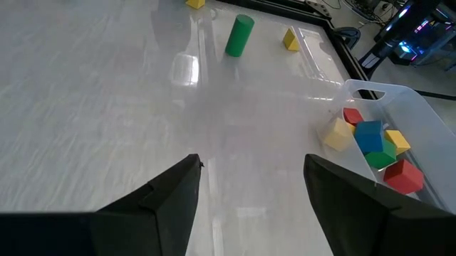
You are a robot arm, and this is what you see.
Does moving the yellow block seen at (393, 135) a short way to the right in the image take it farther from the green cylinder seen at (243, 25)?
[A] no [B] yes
B
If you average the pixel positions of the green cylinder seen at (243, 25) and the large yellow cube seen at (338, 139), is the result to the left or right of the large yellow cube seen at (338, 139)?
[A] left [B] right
A
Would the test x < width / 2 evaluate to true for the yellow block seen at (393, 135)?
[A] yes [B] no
B
